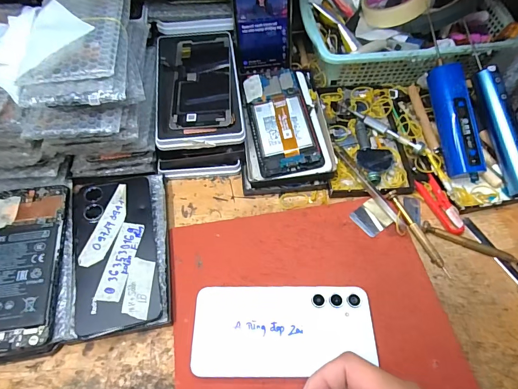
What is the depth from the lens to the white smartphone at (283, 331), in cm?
31.7
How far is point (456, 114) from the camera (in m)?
0.394
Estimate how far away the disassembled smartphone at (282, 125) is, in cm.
43.2
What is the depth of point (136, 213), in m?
0.339
